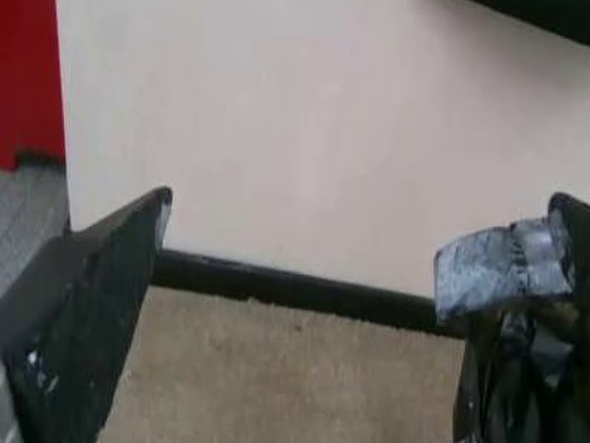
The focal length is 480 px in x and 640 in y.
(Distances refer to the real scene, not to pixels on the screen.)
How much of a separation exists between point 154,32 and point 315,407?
1.368ft

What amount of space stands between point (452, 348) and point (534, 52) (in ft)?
1.23

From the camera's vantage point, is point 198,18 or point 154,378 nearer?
point 198,18

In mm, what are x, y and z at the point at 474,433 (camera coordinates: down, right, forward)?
(124, 140, 372)

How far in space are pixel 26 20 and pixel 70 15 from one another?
0.639 feet

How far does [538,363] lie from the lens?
394mm

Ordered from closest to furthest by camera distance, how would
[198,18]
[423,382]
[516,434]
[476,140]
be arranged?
[516,434], [198,18], [476,140], [423,382]

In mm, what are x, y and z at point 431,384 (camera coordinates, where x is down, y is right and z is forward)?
(185, 208, 729)

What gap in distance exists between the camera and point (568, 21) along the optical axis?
19.85 inches

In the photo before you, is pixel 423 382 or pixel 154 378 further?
pixel 423 382

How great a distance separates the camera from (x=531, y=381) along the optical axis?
0.39 meters

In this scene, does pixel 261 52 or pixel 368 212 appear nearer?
pixel 261 52

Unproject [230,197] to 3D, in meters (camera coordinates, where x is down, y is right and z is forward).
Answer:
(-0.025, -0.089, 0.674)

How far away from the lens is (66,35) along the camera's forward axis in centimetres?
56.4

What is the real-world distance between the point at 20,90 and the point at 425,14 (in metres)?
0.61

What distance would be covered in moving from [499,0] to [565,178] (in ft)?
0.82

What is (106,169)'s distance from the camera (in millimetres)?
652

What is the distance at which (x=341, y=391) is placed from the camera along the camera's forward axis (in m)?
0.69

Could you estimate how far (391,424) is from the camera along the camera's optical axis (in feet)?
2.21

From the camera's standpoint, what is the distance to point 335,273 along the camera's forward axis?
741 millimetres

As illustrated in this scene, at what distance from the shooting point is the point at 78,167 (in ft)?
2.13

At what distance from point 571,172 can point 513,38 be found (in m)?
0.19

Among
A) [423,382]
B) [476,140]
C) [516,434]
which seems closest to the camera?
[516,434]
